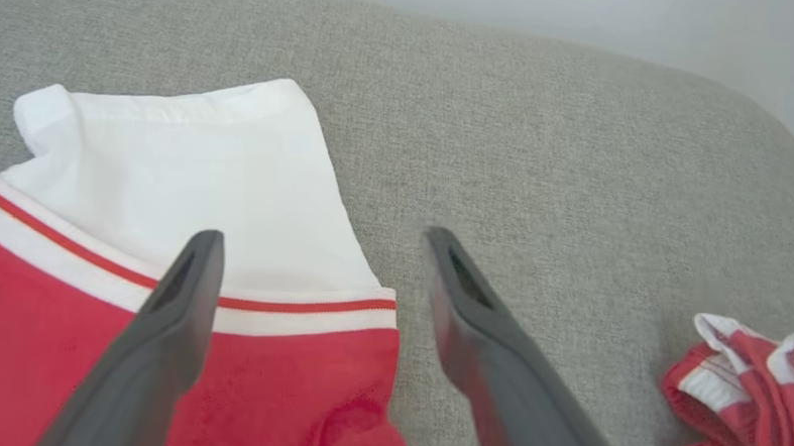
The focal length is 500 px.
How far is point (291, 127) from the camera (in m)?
0.224
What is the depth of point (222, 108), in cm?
22.2
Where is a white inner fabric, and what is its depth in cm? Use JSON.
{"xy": [151, 168], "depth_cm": 19.8}
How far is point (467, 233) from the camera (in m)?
0.219
